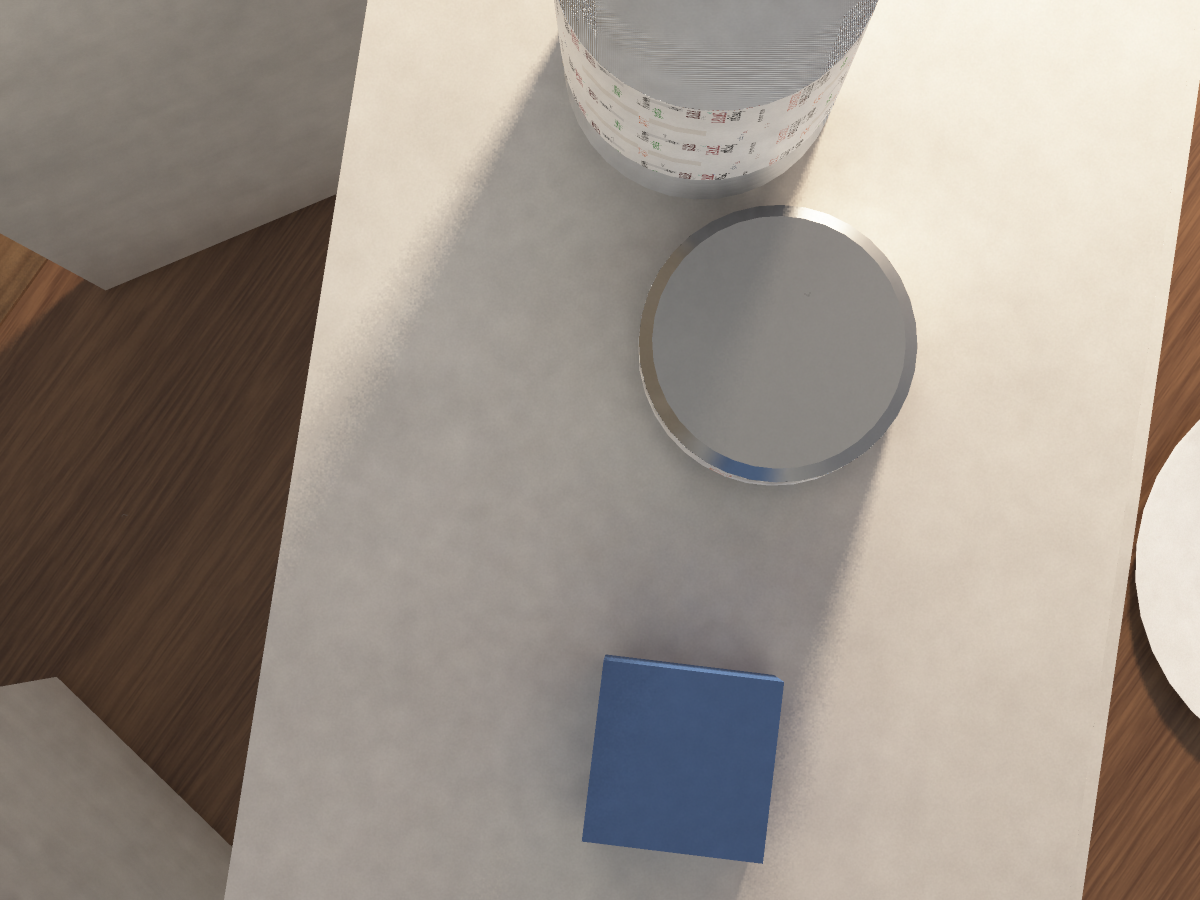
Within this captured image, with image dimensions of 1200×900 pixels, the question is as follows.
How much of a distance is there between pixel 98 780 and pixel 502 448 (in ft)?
1.812

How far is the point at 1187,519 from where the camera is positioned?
1.399 metres

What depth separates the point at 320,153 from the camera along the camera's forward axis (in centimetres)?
130.2

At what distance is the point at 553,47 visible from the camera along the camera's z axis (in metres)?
0.815

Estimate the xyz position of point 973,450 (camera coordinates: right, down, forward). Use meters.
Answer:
(0.118, 0.000, 0.807)

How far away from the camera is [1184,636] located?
54.87 inches

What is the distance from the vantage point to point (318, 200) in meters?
1.421

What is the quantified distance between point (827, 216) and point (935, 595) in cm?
12.5

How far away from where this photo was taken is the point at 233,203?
133.5 centimetres

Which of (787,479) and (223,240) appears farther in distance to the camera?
(223,240)

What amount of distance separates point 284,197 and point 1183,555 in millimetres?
527

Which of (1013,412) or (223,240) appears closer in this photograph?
(1013,412)

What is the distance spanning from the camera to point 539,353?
0.811 m

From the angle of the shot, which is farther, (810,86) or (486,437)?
(486,437)

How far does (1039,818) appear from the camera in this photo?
801mm

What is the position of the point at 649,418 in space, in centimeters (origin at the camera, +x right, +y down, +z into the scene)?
(1.6, -1.0, 80.9)

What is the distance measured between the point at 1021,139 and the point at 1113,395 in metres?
0.086
